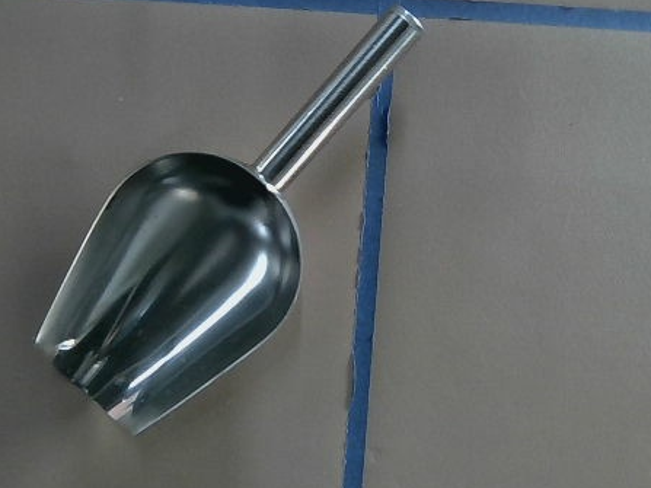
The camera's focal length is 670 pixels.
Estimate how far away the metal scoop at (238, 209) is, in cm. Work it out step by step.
Actual span ≈ 23.7 cm
Edges: (81, 388), (412, 14)
Span in pixels = √((412 − 81)² + (388 − 14)²) = 499 px
Depth = focal length × actual span ÷ span in pixels = 670 × 23.7 ÷ 499 = 31.8 cm
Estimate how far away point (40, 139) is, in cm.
34.7
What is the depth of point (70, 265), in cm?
34.7
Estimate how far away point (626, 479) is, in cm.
34.0
